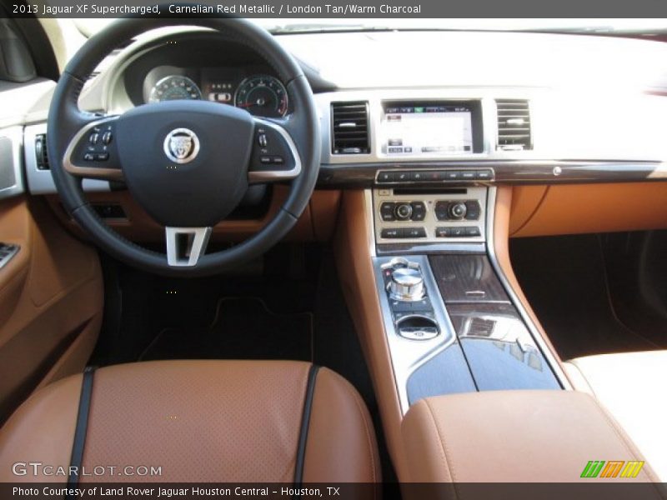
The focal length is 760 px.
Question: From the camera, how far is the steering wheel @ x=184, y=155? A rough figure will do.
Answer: ~1.0 metres

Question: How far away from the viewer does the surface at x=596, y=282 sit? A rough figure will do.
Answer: ~1.7 metres

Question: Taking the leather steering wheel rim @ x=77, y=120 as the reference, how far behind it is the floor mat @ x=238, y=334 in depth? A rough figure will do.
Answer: ~0.6 metres

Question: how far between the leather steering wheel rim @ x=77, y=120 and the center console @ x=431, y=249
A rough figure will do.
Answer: ~0.6 metres

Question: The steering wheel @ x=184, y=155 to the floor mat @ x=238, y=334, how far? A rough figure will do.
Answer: ~0.7 metres

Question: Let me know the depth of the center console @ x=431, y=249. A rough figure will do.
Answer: ~1.3 metres

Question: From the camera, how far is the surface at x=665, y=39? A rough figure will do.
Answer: ~1.5 metres

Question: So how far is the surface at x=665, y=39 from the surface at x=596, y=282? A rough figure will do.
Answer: ~0.5 metres

